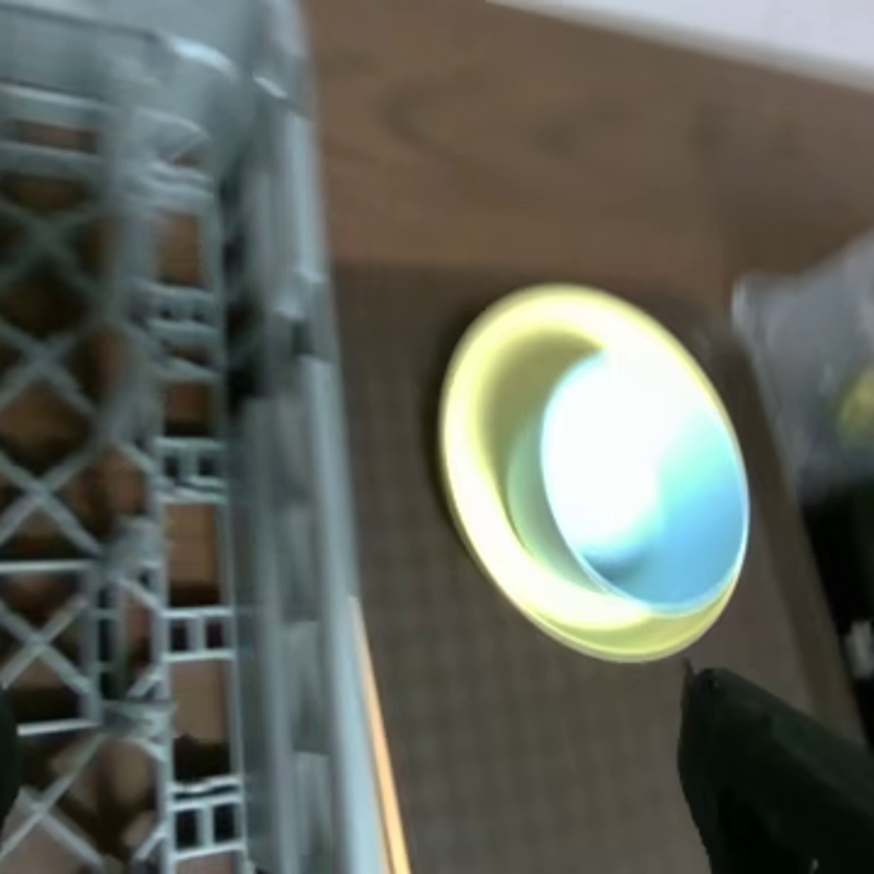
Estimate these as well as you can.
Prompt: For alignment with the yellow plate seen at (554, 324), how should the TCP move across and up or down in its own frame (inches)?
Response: right by 4.5 in, down by 2.2 in

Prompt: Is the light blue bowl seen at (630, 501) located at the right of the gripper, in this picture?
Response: yep

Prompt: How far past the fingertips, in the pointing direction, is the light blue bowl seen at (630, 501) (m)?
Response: about 0.286 m

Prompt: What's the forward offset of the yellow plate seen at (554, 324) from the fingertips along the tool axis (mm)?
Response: about 325 mm

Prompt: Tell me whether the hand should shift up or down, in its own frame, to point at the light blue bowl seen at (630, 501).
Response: down

